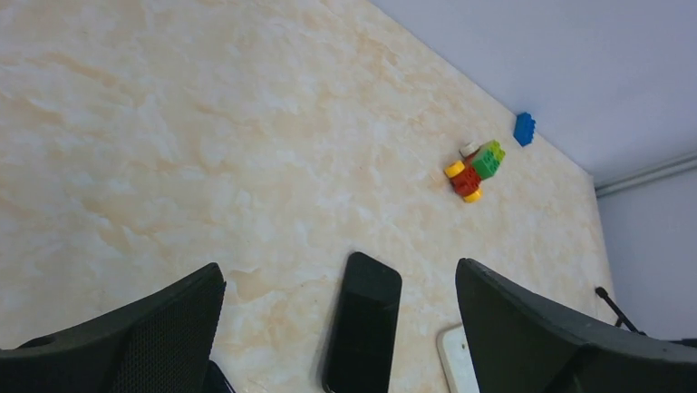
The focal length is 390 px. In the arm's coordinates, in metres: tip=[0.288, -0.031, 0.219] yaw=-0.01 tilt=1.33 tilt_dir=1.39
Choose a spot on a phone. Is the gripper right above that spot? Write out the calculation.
Phone: pixel (362, 338)
Going straight down, the gripper lands at: (188, 328)
Error right in the image ≈ 0.160 m
Error up in the image ≈ 0.003 m
Image right, in the arm's axes = (cos(yaw), sin(yaw)) = (cos(-0.01), sin(-0.01)) = (1.000, -0.010)
Image up, in the arm's axes = (-sin(yaw), cos(yaw)) = (0.010, 1.000)
Move = error right × image right + error up × image up = 0.160 × (1.000, -0.010) + 0.003 × (0.010, 1.000) = (0.160, 0.001) m
Target = tip + move = (0.288, -0.031) + (0.160, 0.001) = (0.448, -0.030) m
Length of the move = √(0.160² + 0.001²) = 0.160 m
Lined up (within 0.02 m)? 0.160 ≥ 0.02, so no
